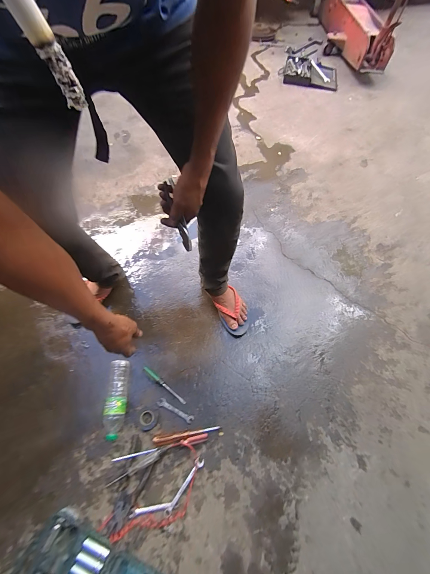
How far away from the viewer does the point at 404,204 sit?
123.9 cm

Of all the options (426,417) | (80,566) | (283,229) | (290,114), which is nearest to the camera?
(80,566)

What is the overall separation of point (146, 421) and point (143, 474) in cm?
13.3

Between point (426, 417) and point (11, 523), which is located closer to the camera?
point (11, 523)

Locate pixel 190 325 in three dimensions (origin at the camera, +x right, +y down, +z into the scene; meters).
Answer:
(-0.090, 0.141, 0.912)

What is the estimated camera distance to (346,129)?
1.479 m

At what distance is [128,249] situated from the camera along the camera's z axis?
1049 millimetres

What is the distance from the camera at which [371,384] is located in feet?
2.774

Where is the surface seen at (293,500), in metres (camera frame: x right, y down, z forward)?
(0.216, 0.586, 0.688)

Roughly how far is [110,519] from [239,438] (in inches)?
15.37

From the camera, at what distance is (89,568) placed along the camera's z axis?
0.578 metres

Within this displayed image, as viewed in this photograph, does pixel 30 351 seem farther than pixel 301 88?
No

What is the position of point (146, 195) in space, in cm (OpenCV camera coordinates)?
(-32.7, -43.8, 120.2)

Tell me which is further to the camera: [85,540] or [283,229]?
[283,229]

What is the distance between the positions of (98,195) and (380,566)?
1599 millimetres

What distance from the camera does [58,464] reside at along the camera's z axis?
2.321ft

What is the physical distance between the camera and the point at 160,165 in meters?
1.276

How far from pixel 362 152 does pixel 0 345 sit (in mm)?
1856

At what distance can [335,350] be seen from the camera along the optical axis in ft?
2.908

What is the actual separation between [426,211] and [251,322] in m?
1.037

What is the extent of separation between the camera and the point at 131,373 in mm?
824

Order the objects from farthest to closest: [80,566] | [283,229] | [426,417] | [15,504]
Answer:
[283,229]
[426,417]
[15,504]
[80,566]

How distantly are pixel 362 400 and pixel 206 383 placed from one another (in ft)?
1.673
